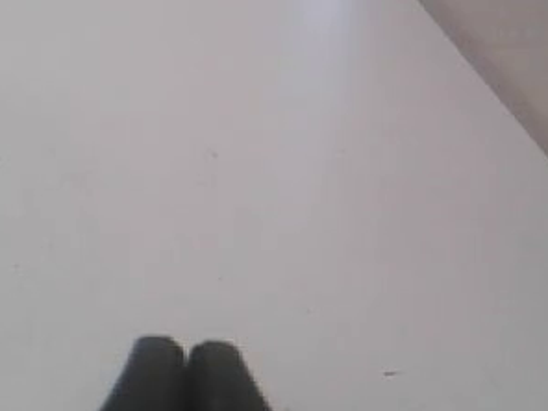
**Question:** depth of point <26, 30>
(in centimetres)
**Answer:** Looks like 51 centimetres.

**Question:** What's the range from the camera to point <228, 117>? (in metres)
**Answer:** Approximately 0.45 metres.

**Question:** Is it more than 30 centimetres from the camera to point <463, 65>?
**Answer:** Yep

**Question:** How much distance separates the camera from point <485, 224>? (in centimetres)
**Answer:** About 40 centimetres.

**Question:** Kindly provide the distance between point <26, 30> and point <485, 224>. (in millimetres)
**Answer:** About 277 millimetres.

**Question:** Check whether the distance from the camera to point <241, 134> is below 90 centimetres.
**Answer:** Yep

